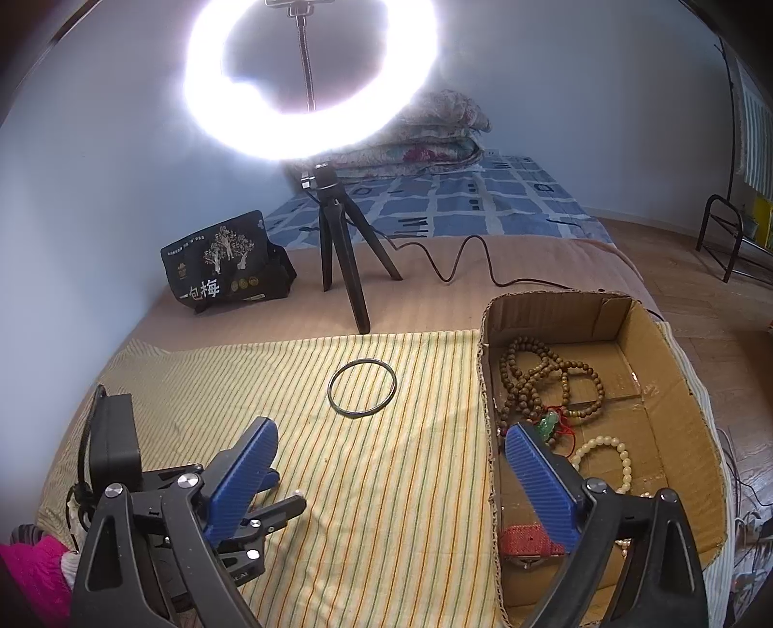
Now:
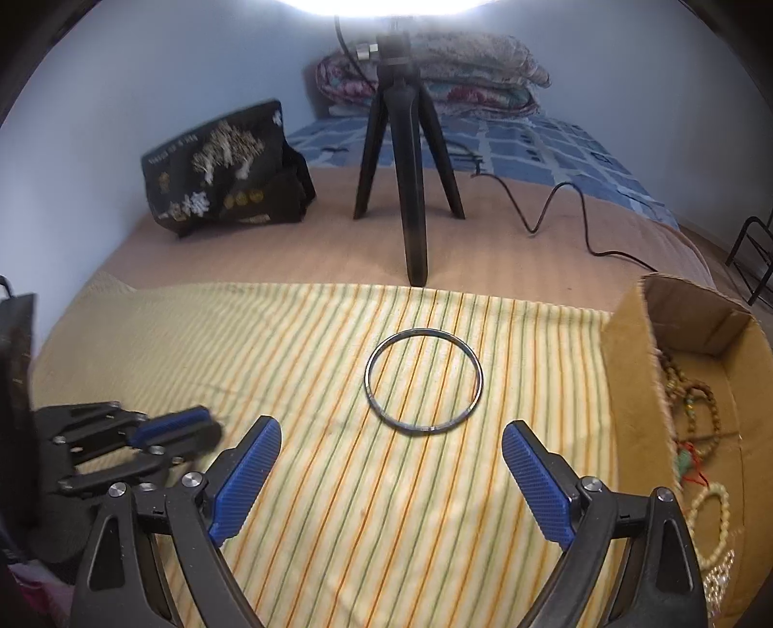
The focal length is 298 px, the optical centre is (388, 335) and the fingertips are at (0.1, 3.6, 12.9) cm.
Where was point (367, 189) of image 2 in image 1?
[330, 269]
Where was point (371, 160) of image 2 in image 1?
[327, 249]
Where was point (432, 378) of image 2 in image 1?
[366, 385]
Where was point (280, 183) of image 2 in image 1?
[269, 270]
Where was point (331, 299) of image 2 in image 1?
[308, 348]
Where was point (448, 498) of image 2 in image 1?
[372, 448]
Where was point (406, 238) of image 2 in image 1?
[351, 304]
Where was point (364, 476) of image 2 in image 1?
[327, 442]
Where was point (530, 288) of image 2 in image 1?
[439, 322]
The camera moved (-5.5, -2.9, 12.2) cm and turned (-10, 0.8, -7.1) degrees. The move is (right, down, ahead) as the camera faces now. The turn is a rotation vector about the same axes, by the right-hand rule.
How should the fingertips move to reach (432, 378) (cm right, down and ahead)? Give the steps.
Match in image 1: (366, 385)
Lens distortion: small
With the camera's turn undone = (366, 385) rotated by (10, -0.8, 7.1) degrees = (359, 329)
Disparity in x = 359 - 432 = -73 px
Pixels from centre = 359 - 388 = -29 px
Depth = (focal length * move right - pixels from centre * move ahead) / disparity = (298 * (-5.5) - (-29) * 12.2) / (-73) = (-1639 - (-353.8)) / (-73) = -1285.2 / (-73) = 17.6 cm
Right of the camera = (x - centre x) * depth / focal length = (432 - 388) * 17.6 / 298 = 2.6 cm
Down from the camera = (y - centre y) * depth / focal length = (378 - 335) * 17.6 / 298 = 2.5 cm
Offset = (right, down, depth) - fingertips = (2.6, 2.5, 17.6) - (0.1, 3.6, 12.9) = (2.5, -1.1, 4.7) cm
Between the fingers? no
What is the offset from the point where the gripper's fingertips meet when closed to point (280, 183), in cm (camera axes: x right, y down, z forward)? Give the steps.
Match in image 1: (269, 270)
Lens distortion: too large to triangulate
Estimated depth ≈ 27.0 cm
Right of the camera ≈ -11.4 cm
Down from the camera ≈ -16.1 cm
Offset = (right, down, depth) - fingertips = (-11.4, -16.1, 27.0) - (0.1, 3.6, 12.9) = (-11.5, -19.7, 14.1) cm
Between the fingers? no
